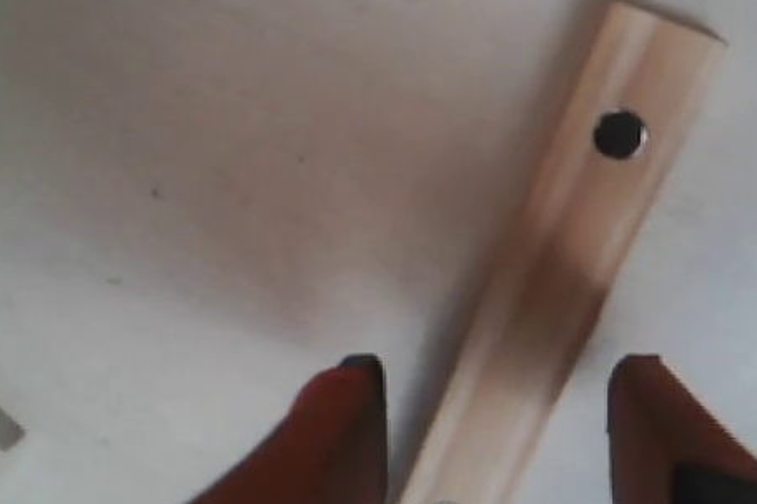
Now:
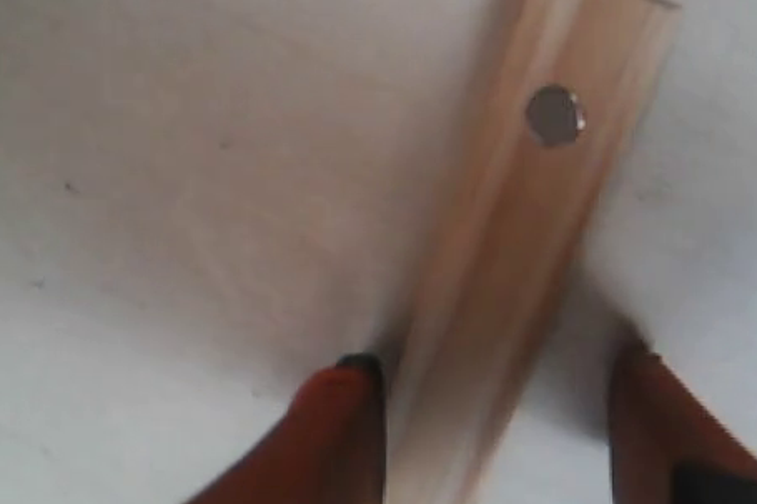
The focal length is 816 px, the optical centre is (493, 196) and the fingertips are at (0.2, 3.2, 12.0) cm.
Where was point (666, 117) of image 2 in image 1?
[702, 143]
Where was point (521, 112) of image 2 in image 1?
[590, 131]
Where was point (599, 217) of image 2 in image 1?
[647, 226]
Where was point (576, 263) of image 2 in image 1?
[624, 266]
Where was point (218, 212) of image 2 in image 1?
[289, 217]
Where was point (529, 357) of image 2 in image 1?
[579, 347]
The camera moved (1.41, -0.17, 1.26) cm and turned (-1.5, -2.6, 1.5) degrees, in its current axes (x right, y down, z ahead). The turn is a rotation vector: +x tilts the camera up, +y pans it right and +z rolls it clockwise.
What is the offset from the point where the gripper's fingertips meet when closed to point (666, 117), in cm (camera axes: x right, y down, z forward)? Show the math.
Match in image 1: (702, 143)
Lens distortion: small
Without the rotation = (702, 143) rotated by (1.5, 2.6, -1.5) degrees = (741, 115)
Parallax in x = 741 - 666 = 75 px
Pixels from centre = 741 - 493 = 248 px
Depth = (focal length * move right - pixels from centre * move ahead) / parallax = (816 * 1.41 - 248 * 1.26) / 75 = (1150.56 - 312.48) / 75 = 838.08 / 75 = 11.2 cm
Right of the camera = (x - centre x) * depth / focal length = (666 - 493) * 11.2 / 816 = 2.4 cm
Down from the camera = (y - centre y) * depth / focal length = (117 - 196) * 11.2 / 816 = -1.1 cm
From the fingertips = (right, down, depth) - fingertips = (2.4, -1.1, 11.2) - (0.2, 3.2, 12.0) = (2.2, -4.3, -0.8) cm
Between the fingers? no
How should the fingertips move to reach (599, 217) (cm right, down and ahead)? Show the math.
Match in image 1: (647, 226)
Lens distortion: small
Without the rotation = (647, 226) rotated by (1.5, 2.6, -1.5) degrees = (686, 200)
Parallax in x = 686 - 599 = 87 px
Pixels from centre = 686 - 493 = 193 px
Depth = (focal length * move right - pixels from centre * move ahead) / parallax = (816 * 1.41 - 193 * 1.26) / 87 = (1150.56 - 243.18) / 87 = 907.38 / 87 = 10.4 cm
Right of the camera = (x - centre x) * depth / focal length = (599 - 493) * 10.4 / 816 = 1.4 cm
Down from the camera = (y - centre y) * depth / focal length = (217 - 196) * 10.4 / 816 = 0.3 cm
From the fingertips = (right, down, depth) - fingertips = (1.4, 0.3, 10.4) - (0.2, 3.2, 12.0) = (1.2, -2.9, -1.6) cm
Between the fingers? no
